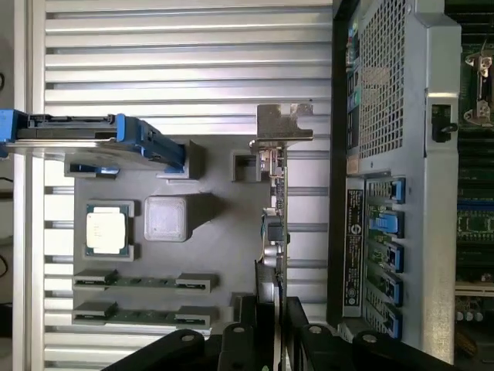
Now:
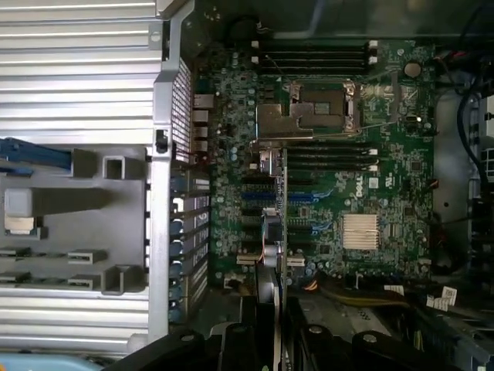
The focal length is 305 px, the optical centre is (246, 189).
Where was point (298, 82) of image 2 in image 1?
[487, 53]
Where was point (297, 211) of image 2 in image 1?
[484, 223]
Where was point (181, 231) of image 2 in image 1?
hidden
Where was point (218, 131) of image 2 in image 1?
hidden
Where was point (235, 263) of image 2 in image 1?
hidden
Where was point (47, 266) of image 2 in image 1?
[140, 295]
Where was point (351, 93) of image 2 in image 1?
out of view
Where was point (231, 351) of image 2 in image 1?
on the gripper
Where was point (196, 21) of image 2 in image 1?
out of view
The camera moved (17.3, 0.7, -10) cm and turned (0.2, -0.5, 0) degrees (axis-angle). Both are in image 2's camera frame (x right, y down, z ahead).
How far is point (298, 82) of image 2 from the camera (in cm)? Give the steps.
Match in image 1: (487, 53)
Lens distortion: small
Without the rotation = (487, 53) rotated by (-0.2, 0.5, 0) degrees = (491, 53)
Disparity in x = 491 - 298 = 193 px
Pixels from centre = 491 - 246 = 245 px
Depth = (focal length * move right - pixels from centre * move ahead) / disparity = (305 * 17.3 - 245 * (-10)) / 193 = (5276.5 - (-2450)) / 193 = 7726.5 / 193 = 40.0 cm
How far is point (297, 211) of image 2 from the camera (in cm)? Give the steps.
Match in image 1: (484, 223)
Lens distortion: small
Without the rotation = (484, 223) rotated by (-0.2, 0.5, 0) degrees = (488, 224)
Disparity in x = 488 - 297 = 191 px
Pixels from centre = 488 - 246 = 242 px
Depth = (focal length * move right - pixels from centre * move ahead) / disparity = (305 * 17.3 - 242 * (-10)) / 191 = (5276.5 - (-2420)) / 191 = 7696.5 / 191 = 40.3 cm
